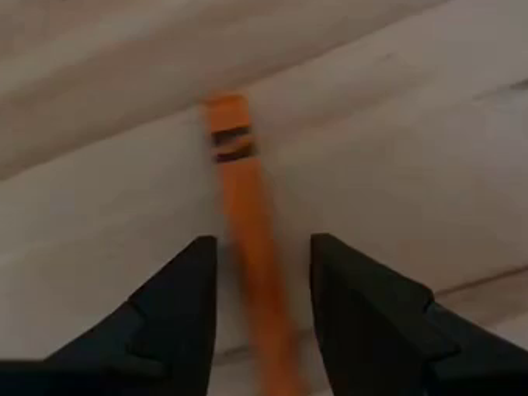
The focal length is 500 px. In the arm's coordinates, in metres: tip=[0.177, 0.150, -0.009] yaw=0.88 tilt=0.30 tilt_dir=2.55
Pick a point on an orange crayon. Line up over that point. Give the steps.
Orange crayon: pixel (239, 170)
Where the gripper would land: (272, 261)
Error right in the image: about -0.007 m
Error up in the image: about 0.020 m
Image right, in the arm's axes = (cos(yaw), sin(yaw)) = (cos(0.88), sin(0.88)) = (0.637, 0.771)
Image up, in the arm's axes = (-sin(yaw), cos(yaw)) = (-0.771, 0.637)
Move = error right * image right + error up * image up = -0.007 * (0.637, 0.771) + 0.020 * (-0.771, 0.637) = (-0.020, 0.007) m
Target = tip + move = (0.177, 0.150) + (-0.020, 0.007) = (0.157, 0.157) m
Distance to move = sqrt((-0.020)^2 + 0.007^2) = 0.021 m
Lined up before moving (within 0.02 m)? 0.021 >= 0.02, so no
